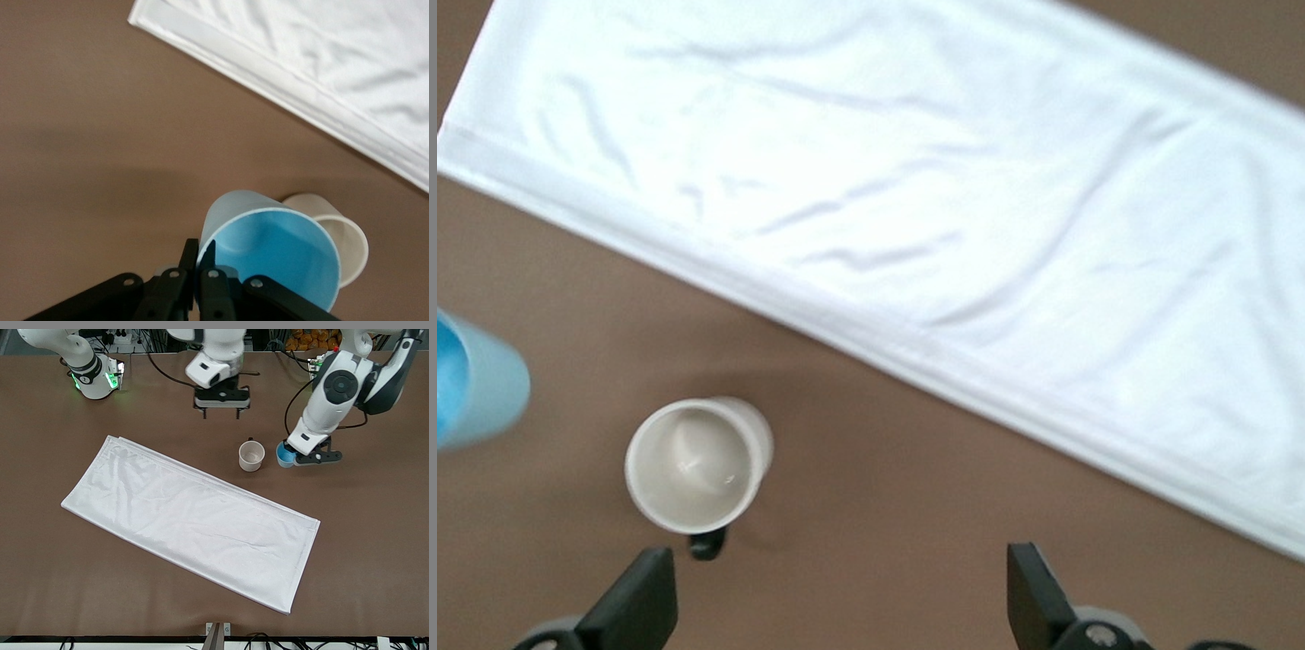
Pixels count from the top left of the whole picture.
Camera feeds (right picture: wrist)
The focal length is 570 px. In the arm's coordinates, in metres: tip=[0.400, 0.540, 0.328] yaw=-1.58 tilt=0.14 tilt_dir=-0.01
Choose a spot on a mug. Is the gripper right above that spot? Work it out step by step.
Mug: pixel (695, 467)
Where the gripper would land: (865, 424)
Error right in the image ≈ -0.140 m
Error up in the image ≈ -0.031 m
Image right, in the arm's axes = (cos(yaw), sin(yaw)) = (cos(-1.58), sin(-1.58)) = (-0.009, -1.000)
Image up, in the arm's axes = (-sin(yaw), cos(yaw)) = (1.000, -0.009)
Move = error right × image right + error up × image up = -0.140 × (-0.009, -1.000) + (-0.031) × (1.000, -0.009) = (-0.030, 0.140) m
New position = tip + move = (0.400, 0.540) + (-0.030, 0.140) = (0.370, 0.680) m
Length of the move = √((-0.030)² + 0.140²) = 0.143 m
Lined up (within 0.02 m)? 0.143 ≥ 0.02, so no
